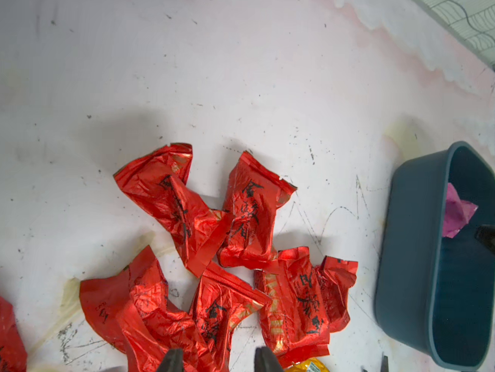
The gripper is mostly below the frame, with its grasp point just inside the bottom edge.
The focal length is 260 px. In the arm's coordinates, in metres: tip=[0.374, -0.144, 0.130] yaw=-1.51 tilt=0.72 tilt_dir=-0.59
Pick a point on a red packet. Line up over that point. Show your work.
Red packet: pixel (214, 311)
Spot straight below the gripper: (160, 310)
Offset right in the image ≈ 0.045 m
Offset up in the image ≈ -0.009 m
Image right, in the arm's axes = (cos(yaw), sin(yaw)) = (cos(-1.51), sin(-1.51)) = (0.061, -0.998)
Image up, in the arm's axes = (-sin(yaw), cos(yaw)) = (0.998, 0.061)
Move = offset right · image right + offset up · image up = 0.045 · (0.061, -0.998) + (-0.009) · (0.998, 0.061) = (-0.006, -0.045) m
New position = tip + move = (0.374, -0.144) + (-0.006, -0.045) = (0.368, -0.189) m
Distance to move = √((-0.006)² + (-0.045)²) = 0.045 m
Lined up to begin with (within 0.02 m)? 0.045 ≥ 0.02, so no
